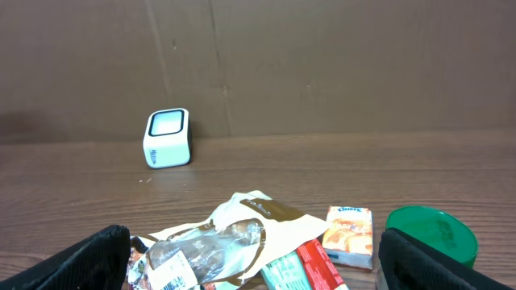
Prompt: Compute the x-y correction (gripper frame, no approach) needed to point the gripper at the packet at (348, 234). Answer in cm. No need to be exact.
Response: Right 10 cm, then down 15 cm

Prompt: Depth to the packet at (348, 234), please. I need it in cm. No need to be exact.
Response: 30 cm

